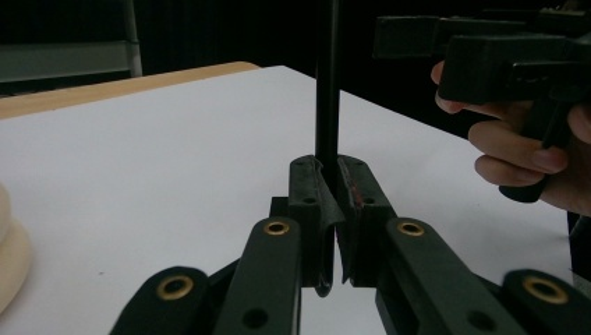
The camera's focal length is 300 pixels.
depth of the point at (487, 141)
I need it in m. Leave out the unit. 0.213
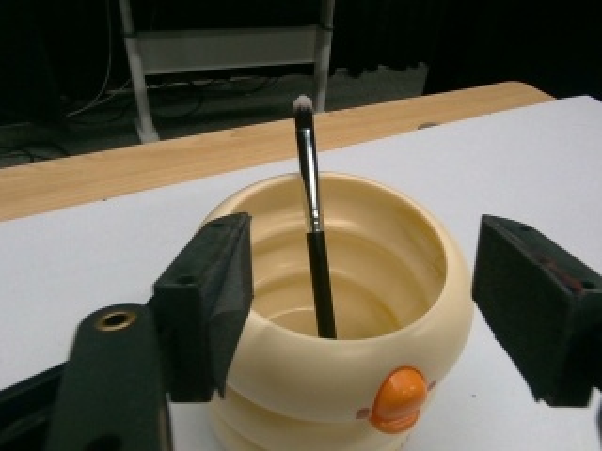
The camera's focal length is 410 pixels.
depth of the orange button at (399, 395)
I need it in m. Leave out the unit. 0.110
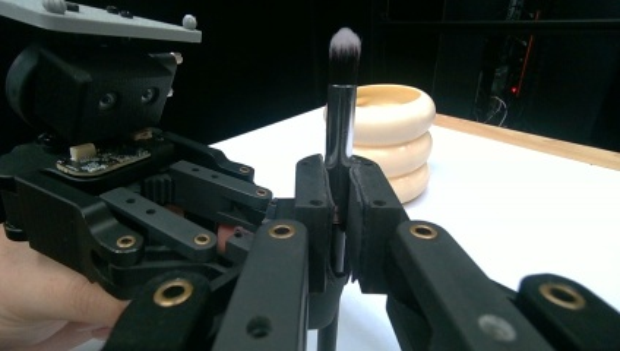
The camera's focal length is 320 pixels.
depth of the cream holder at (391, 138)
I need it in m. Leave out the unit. 0.265
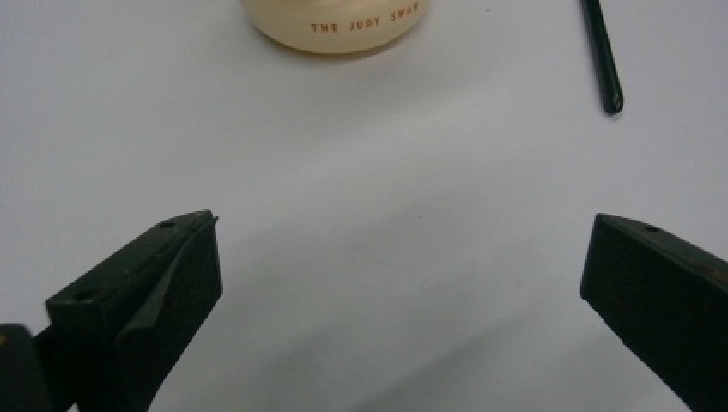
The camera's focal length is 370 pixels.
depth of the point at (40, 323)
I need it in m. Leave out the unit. 0.120
